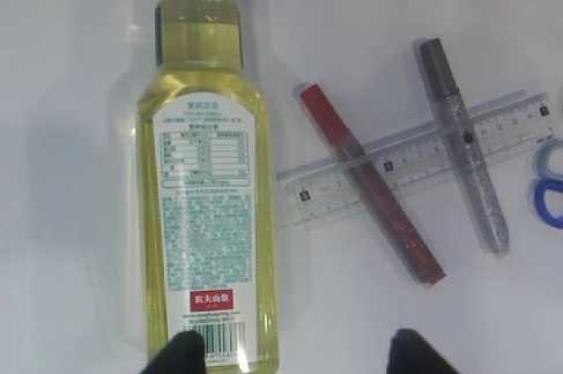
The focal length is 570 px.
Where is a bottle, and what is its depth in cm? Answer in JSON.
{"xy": [200, 204], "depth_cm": 24.4}
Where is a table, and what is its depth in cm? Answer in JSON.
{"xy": [21, 192], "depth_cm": 29.1}
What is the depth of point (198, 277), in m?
0.243
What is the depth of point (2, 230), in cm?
28.8
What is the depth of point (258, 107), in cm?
25.9
